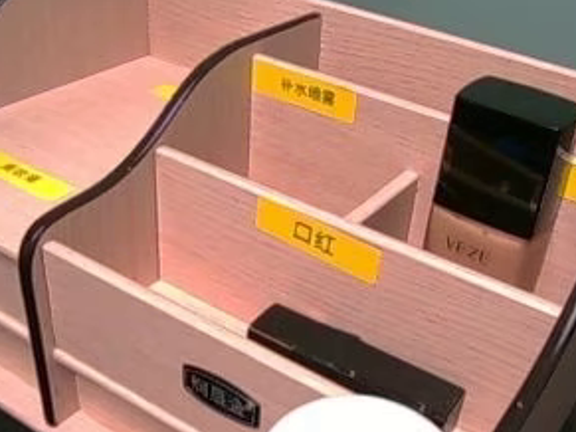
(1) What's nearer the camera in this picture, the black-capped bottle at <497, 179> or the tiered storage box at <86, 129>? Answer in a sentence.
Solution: Of the black-capped bottle at <497, 179> and the tiered storage box at <86, 129>, the one in front from the camera's view is the black-capped bottle.
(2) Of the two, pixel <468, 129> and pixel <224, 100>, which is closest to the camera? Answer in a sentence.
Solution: Of pixel <468, 129> and pixel <224, 100>, the one in front from the camera's view is pixel <468, 129>.
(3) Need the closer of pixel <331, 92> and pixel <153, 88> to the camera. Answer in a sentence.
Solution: Of pixel <331, 92> and pixel <153, 88>, the shallower in depth is pixel <331, 92>.
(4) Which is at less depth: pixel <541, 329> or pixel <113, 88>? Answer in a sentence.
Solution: Looking at pixel <541, 329> and pixel <113, 88>, the camera sits closer to pixel <541, 329>.
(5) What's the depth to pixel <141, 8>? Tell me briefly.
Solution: Measured from the camera, pixel <141, 8> is 423 millimeters away.
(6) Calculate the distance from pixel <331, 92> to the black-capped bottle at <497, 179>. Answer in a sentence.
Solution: The distance of pixel <331, 92> from the black-capped bottle at <497, 179> is about 88 millimeters.
